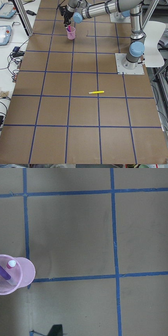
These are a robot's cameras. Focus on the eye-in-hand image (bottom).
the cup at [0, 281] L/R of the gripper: left
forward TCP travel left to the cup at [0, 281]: 27.9 cm
